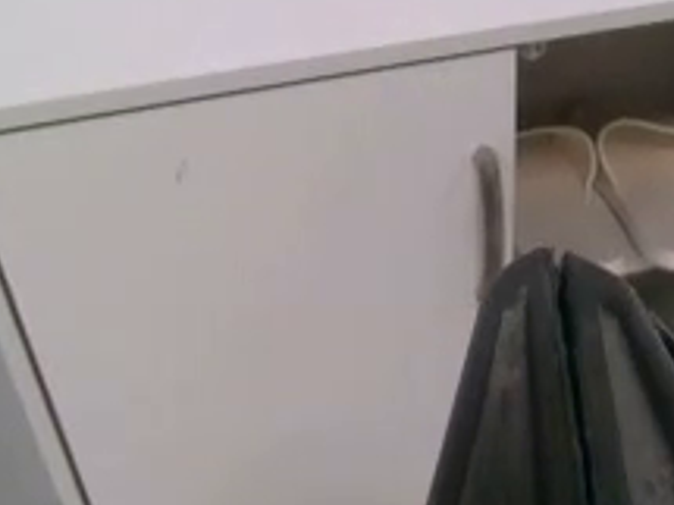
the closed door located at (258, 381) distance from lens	54 centimetres
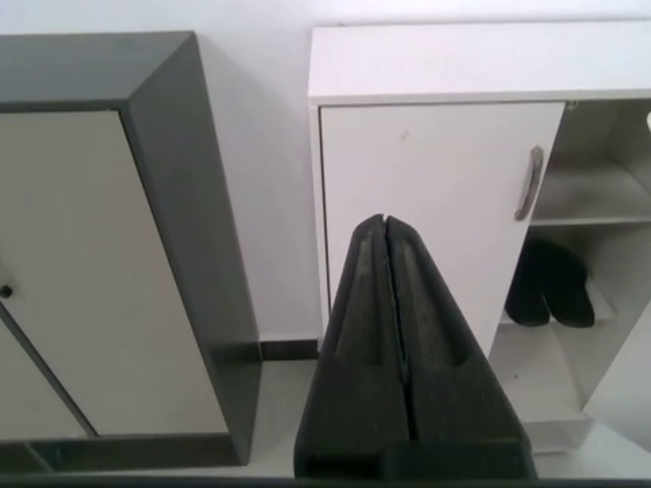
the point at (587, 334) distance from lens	80 centimetres
